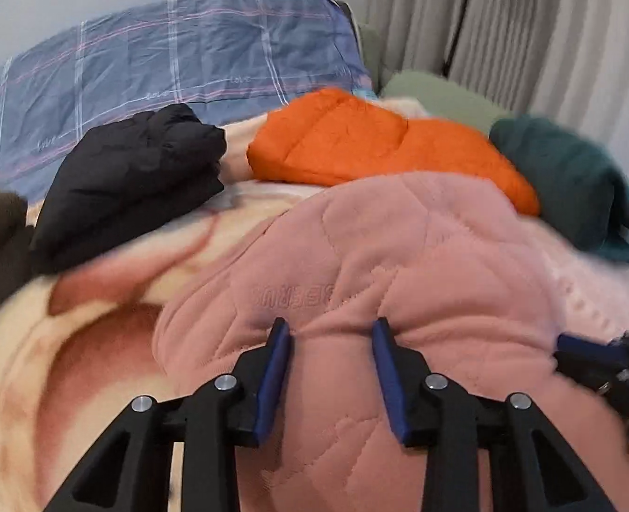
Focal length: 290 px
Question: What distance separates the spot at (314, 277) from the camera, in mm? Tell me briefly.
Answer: From the viewpoint of this photo, the spot at (314, 277) is 128 mm away.

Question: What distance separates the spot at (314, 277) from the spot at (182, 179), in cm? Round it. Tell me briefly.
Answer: From the spot at (314, 277) to the spot at (182, 179) it is 21 cm.

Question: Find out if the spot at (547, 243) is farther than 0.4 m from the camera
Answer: nope

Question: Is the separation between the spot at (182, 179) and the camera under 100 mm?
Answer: nope

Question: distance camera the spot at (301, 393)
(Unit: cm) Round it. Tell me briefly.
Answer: The spot at (301, 393) lies at roughly 9 cm from the camera.

